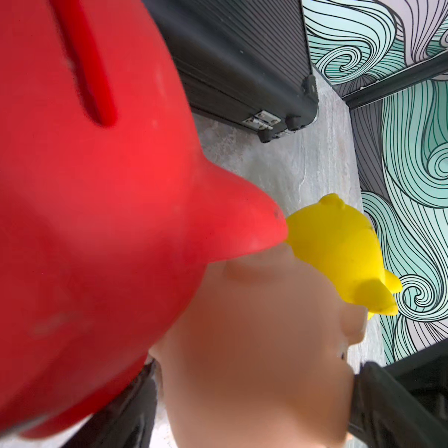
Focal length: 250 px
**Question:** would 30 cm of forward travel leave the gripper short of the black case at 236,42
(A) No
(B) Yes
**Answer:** A

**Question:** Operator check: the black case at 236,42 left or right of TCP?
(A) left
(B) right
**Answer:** A

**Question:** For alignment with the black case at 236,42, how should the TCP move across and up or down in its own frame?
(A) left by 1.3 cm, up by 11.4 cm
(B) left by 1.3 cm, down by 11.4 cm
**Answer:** A

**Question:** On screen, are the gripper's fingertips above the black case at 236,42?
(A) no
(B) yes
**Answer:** A

